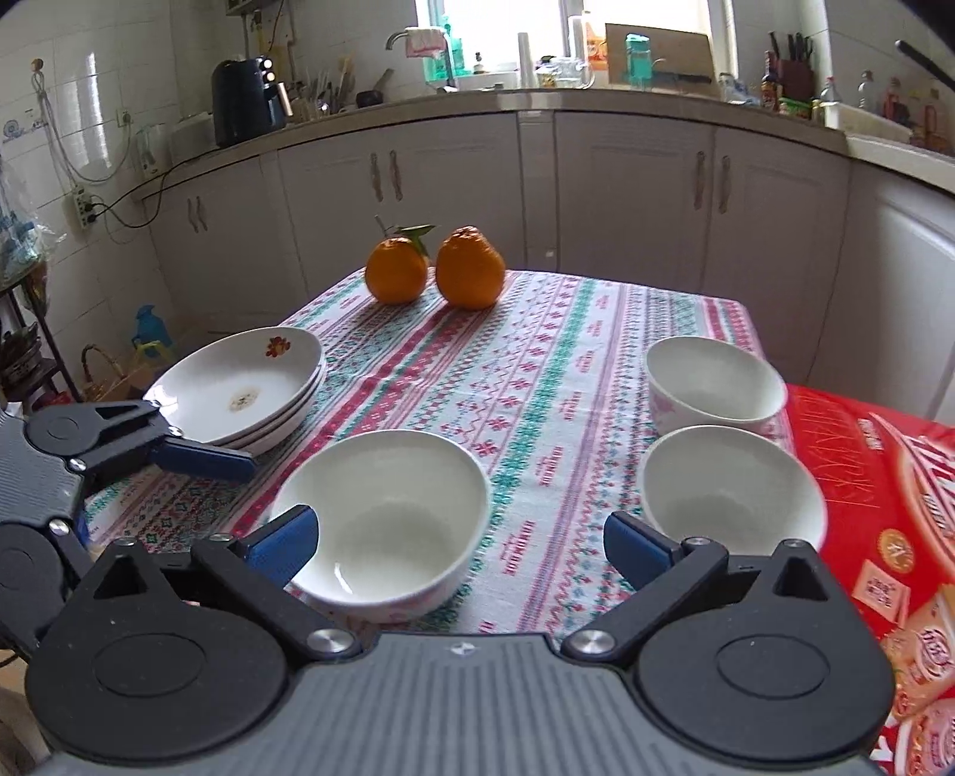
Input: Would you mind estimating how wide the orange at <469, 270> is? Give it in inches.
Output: Approximately 3.1 inches
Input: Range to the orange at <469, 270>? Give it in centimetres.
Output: Approximately 46.5 centimetres
